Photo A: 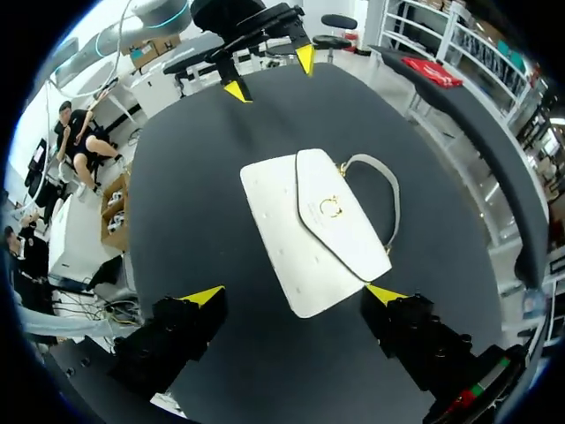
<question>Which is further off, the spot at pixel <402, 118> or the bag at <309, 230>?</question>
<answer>The spot at pixel <402, 118>.</answer>
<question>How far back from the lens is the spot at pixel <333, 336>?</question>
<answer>21.2 cm.</answer>
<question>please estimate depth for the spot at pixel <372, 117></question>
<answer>37.1 cm.</answer>
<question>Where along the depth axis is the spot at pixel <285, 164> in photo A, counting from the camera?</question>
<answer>24.2 cm.</answer>
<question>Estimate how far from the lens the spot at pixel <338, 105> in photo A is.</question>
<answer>38.2 cm.</answer>
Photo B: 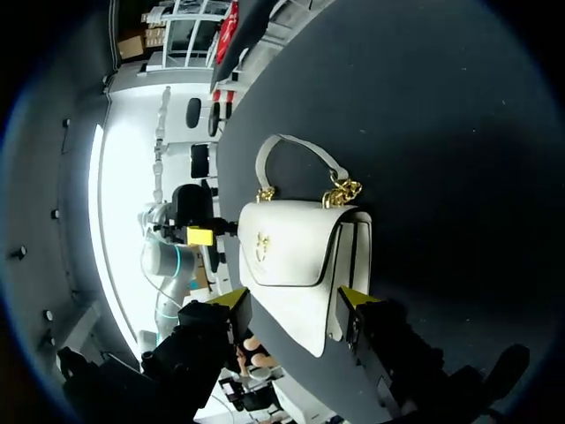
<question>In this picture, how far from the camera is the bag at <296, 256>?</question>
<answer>14.9 cm.</answer>
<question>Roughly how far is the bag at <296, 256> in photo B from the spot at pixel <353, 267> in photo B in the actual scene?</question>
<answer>5.0 cm.</answer>
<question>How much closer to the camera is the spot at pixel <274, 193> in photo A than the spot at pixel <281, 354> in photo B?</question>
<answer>13.0 cm.</answer>
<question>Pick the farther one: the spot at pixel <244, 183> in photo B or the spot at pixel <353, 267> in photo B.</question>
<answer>The spot at pixel <244, 183> in photo B.</answer>
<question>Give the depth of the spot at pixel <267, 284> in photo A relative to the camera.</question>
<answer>23.9 cm.</answer>
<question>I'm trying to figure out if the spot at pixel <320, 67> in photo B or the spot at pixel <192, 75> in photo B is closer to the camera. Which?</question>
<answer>The spot at pixel <320, 67> in photo B.</answer>
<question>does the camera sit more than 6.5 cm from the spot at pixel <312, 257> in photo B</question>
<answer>Yes.</answer>
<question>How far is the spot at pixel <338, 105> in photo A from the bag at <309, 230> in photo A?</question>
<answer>35.0 cm.</answer>
